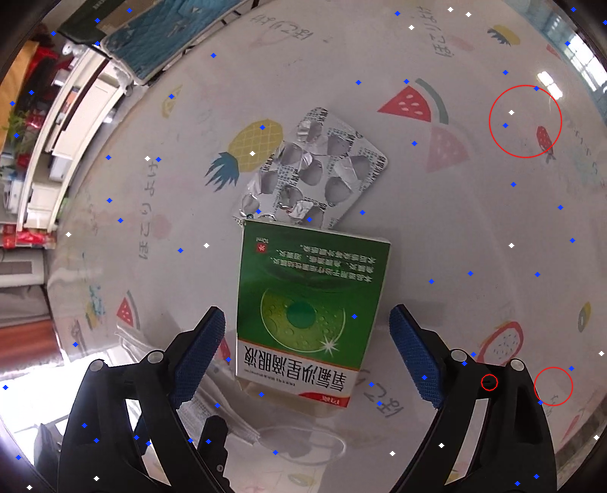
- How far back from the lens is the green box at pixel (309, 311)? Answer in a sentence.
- The distance from the camera to the green box at pixel (309, 311) is 9.6 centimeters.
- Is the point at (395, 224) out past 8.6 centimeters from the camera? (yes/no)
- yes
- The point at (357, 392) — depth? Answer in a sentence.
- The image puts the point at (357, 392) at a depth of 12.2 centimeters.
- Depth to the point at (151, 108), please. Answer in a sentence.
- The distance between the lens and the point at (151, 108) is 16.2 centimeters.
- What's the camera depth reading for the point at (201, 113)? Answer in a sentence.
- The camera sees the point at (201, 113) at a depth of 14.4 centimeters.
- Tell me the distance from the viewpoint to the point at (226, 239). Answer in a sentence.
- The distance between the lens and the point at (226, 239) is 13.7 centimeters.
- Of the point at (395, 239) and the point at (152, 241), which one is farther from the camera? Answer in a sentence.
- Of the point at (152, 241) and the point at (395, 239), the one farther from the camera is the point at (152, 241).
